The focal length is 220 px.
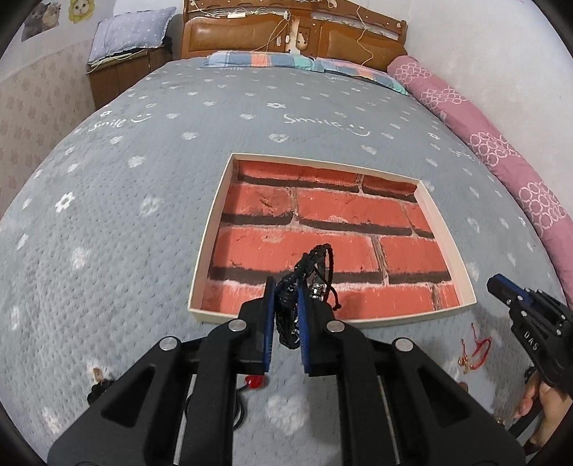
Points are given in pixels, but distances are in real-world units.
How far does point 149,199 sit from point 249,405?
0.959ft

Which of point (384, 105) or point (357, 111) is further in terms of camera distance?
point (384, 105)

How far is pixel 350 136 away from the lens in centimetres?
48.9

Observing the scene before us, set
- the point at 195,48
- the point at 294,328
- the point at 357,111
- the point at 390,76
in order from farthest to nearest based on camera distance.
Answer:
the point at 390,76 > the point at 195,48 > the point at 357,111 > the point at 294,328

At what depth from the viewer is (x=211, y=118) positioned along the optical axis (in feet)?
1.555

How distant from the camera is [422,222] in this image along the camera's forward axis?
1.064ft

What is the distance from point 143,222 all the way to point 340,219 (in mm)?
269

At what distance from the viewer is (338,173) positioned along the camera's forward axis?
0.345m

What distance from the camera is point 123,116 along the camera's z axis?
470mm

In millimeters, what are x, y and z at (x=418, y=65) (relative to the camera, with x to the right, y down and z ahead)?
(958, -1200, 1052)

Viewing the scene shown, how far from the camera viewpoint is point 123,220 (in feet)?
0.820

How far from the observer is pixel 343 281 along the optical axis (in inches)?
9.53

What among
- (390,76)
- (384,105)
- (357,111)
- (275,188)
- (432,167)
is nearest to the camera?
(275,188)

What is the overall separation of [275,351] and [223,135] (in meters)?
0.410

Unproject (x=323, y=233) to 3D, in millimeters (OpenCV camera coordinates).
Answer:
(47, 1, 282)

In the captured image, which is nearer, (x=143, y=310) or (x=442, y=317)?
(x=143, y=310)

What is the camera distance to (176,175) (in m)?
0.321

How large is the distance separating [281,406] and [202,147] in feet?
1.376

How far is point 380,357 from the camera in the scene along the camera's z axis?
61 mm

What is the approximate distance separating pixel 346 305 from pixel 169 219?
0.239 meters

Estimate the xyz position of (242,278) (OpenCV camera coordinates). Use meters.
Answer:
(-0.046, 0.048, 0.230)

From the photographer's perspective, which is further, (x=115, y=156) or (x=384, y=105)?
(x=384, y=105)

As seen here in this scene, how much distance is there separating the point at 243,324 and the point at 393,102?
3.861ft
